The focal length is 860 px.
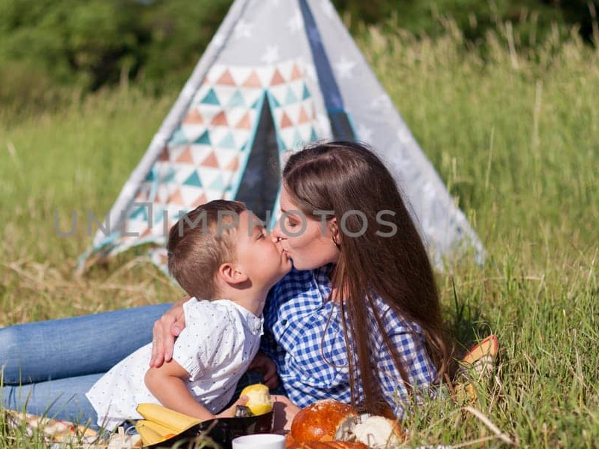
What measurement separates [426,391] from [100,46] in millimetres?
23278

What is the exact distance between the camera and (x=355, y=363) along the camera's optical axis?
7.85 ft

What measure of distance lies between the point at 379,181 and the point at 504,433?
78 cm

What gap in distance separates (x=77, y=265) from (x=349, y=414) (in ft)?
7.26

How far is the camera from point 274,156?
167 inches

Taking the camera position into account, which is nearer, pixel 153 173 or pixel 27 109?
pixel 153 173

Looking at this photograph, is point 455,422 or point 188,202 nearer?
point 455,422

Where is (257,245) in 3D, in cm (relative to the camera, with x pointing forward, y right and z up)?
(241, -12, -6)

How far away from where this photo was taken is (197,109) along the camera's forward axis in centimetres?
416

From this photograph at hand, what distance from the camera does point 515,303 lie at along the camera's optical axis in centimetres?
292

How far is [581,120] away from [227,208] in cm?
280

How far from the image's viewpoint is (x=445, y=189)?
399cm

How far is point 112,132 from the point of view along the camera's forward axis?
6.96 m

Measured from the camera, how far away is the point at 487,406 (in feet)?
6.95

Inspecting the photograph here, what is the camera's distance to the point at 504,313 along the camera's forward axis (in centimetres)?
287

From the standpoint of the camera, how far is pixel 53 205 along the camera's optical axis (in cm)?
525

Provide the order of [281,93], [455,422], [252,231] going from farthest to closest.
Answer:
[281,93], [252,231], [455,422]

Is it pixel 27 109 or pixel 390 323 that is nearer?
pixel 390 323

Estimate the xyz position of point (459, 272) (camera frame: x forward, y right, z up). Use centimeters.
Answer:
(343, 62, -19)

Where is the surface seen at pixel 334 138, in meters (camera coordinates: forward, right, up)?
(4.01, 0.16, 0.40)

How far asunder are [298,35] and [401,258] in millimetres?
1858

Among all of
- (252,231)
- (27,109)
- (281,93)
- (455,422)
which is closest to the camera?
(455,422)

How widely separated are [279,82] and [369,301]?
6.15 feet
